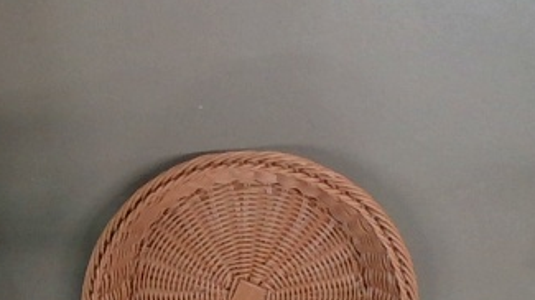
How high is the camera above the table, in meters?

The camera is at 0.569 m.

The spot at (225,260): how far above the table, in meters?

It's 0.015 m up.

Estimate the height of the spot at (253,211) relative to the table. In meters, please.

It's 0.016 m up.

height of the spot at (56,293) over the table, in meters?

It's 0.000 m up.

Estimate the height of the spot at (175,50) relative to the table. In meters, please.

It's 0.000 m up.

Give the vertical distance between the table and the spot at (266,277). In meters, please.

It's 0.015 m up.

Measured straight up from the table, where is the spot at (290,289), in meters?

Its height is 0.016 m.

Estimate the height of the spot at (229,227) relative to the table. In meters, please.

Its height is 0.016 m.

